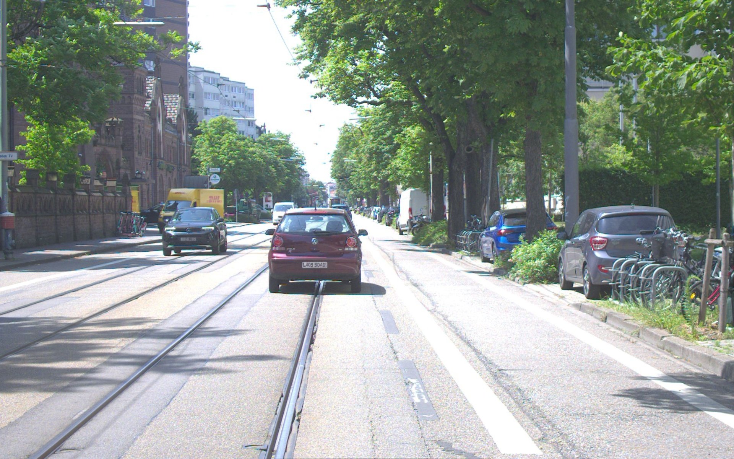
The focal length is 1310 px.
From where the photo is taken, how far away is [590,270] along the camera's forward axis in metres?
22.4

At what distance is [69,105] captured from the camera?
5245 cm

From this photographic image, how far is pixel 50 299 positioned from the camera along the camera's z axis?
848 inches

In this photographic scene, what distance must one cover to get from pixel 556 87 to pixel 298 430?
1987cm

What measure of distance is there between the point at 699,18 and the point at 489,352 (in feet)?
14.7

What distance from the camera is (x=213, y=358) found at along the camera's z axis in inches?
522

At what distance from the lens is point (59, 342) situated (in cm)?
1494

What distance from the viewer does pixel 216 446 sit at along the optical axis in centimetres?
844

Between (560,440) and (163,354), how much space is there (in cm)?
583

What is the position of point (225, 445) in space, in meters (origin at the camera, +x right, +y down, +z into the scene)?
(-0.90, 1.42, 8.47)

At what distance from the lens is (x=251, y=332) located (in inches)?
616

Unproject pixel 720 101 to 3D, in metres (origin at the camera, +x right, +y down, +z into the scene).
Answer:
(4.20, -1.44, 15.45)

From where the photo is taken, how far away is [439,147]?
60.4 meters

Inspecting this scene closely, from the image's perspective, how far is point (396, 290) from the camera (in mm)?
23120

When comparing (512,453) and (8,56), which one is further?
(8,56)

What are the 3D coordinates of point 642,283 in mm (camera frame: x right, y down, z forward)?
(3631, 757, 17116)

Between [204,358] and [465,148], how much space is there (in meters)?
38.5

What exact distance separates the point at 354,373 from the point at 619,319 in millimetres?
6497

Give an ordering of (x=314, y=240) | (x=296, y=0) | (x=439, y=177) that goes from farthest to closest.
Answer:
(x=439, y=177)
(x=296, y=0)
(x=314, y=240)

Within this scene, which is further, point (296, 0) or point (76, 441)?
point (296, 0)

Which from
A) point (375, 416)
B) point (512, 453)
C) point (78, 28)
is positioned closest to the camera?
point (512, 453)

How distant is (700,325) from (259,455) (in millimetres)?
8052

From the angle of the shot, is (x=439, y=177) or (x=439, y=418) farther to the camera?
(x=439, y=177)
